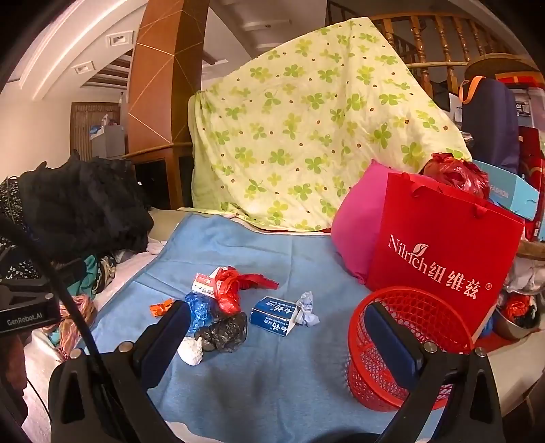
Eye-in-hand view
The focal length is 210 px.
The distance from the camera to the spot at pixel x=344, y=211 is 71.1 centimetres.
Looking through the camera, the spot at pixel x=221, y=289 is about 46.5 centimetres away.
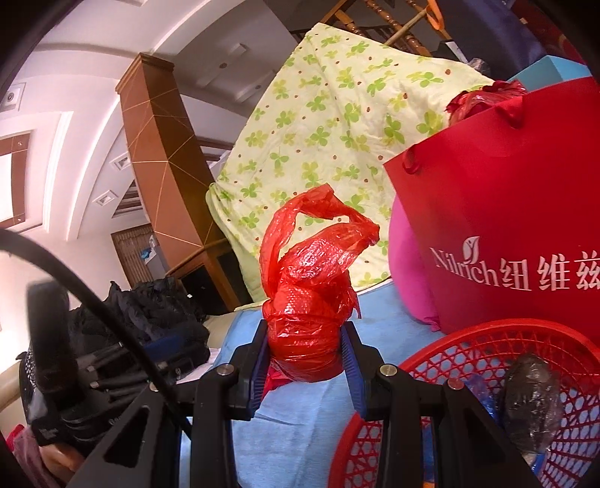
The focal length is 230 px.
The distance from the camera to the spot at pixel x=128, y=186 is 272.4 centimetres.
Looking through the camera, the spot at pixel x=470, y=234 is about 19.1 centimetres away.
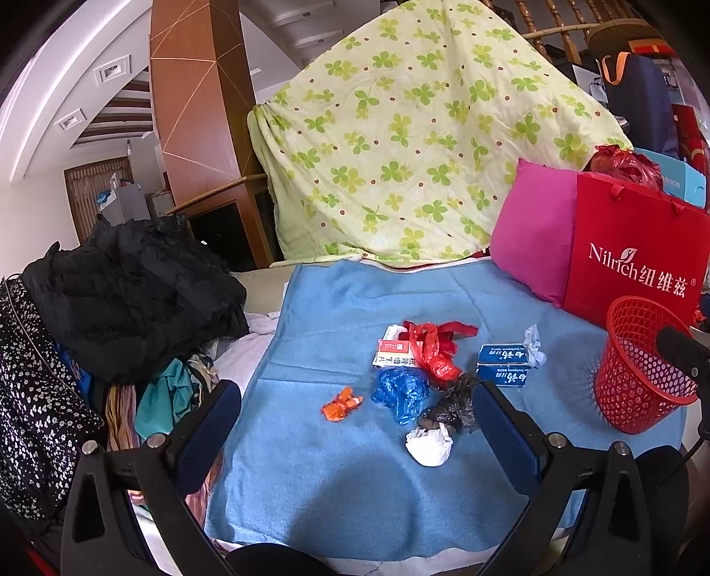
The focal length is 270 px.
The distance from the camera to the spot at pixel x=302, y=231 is 111.3 centimetres.
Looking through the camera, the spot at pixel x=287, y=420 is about 39.1 centimetres away.
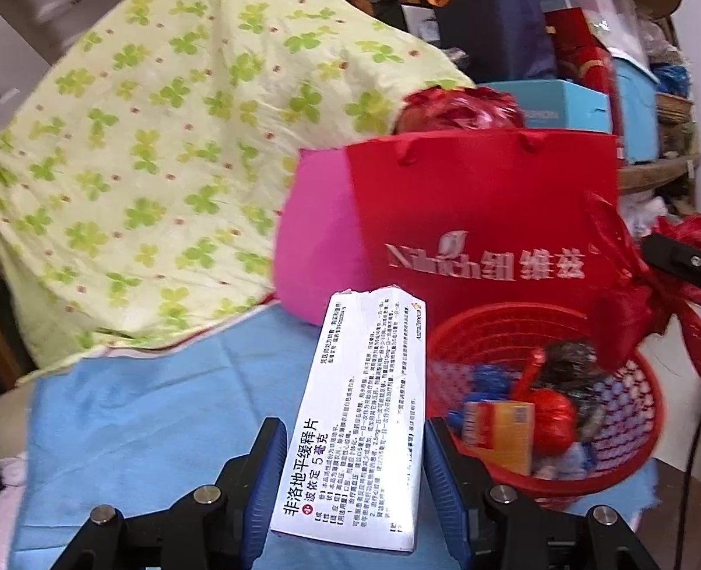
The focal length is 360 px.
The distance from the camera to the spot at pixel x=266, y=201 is 95.0 centimetres.
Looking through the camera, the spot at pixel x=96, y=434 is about 50.4 centimetres away.
